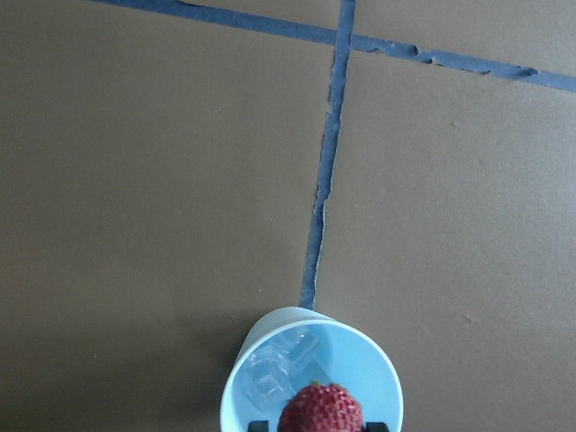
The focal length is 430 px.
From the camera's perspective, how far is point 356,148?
0.876 feet

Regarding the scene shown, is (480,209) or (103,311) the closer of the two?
(103,311)

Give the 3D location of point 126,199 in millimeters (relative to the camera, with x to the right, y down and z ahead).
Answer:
(-95, -9, 250)

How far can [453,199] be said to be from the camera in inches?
10.81

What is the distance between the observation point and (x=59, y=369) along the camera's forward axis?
0.24 metres

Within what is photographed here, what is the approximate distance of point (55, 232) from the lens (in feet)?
0.80

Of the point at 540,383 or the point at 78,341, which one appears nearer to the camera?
the point at 78,341

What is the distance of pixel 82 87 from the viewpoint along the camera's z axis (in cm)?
24.8

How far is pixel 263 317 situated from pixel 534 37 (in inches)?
10.01

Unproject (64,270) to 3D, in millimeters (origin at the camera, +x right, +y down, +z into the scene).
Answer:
(-129, 31, 245)

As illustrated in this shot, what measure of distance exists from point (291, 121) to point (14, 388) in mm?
224

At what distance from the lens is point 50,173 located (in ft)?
0.80

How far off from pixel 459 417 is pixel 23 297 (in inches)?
10.87

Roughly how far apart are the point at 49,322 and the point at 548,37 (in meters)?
0.36

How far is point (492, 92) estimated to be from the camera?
0.914 feet

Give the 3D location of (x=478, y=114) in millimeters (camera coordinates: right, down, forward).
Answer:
(124, -66, 277)

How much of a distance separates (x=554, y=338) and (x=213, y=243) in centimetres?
23.3

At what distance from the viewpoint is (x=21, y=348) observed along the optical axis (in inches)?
9.51

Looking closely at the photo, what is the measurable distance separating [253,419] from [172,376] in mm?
56

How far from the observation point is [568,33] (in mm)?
286

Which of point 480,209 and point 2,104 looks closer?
point 2,104
